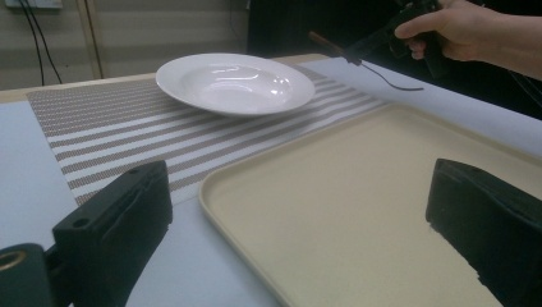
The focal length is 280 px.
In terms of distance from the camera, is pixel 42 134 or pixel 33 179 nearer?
pixel 33 179

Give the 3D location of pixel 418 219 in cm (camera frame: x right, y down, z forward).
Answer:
(13.1, 5.8, 24.5)

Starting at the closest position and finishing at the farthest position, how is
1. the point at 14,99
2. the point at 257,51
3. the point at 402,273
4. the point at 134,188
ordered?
the point at 134,188 → the point at 402,273 → the point at 14,99 → the point at 257,51

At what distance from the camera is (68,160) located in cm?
24.9

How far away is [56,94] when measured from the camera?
34.8cm

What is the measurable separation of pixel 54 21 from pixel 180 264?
1397 millimetres

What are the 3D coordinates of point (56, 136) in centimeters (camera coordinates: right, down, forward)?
(-21.6, -1.8, 27.7)

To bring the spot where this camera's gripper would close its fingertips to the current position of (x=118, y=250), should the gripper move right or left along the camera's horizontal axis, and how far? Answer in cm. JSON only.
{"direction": "left", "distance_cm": 4.5}

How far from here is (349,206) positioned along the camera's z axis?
246 mm

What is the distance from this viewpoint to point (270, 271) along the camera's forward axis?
0.603 feet

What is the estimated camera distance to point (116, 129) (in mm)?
300

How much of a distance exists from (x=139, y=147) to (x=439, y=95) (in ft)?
1.798

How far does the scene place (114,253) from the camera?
6.2 cm

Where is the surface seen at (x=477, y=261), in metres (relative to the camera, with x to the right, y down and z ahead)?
(0.055, 0.029, 0.073)

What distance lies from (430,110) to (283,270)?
0.417m

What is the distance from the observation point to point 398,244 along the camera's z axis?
0.714 ft

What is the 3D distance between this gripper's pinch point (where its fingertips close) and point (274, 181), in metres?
0.149

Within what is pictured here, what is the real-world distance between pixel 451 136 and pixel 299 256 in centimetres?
32.4

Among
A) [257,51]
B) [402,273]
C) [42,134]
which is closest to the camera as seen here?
[402,273]

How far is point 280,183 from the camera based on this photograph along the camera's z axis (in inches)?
10.21

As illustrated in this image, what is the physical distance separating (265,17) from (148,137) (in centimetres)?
135.6

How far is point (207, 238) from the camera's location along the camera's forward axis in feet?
0.664

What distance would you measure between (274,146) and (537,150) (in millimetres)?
387

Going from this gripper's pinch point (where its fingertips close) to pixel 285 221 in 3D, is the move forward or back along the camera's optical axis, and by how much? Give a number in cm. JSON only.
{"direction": "forward", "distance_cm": 10.8}

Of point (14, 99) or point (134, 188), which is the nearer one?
point (134, 188)

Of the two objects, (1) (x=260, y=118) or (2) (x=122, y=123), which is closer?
(2) (x=122, y=123)

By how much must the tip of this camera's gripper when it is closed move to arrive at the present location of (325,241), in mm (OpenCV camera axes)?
(32, 59, 98)
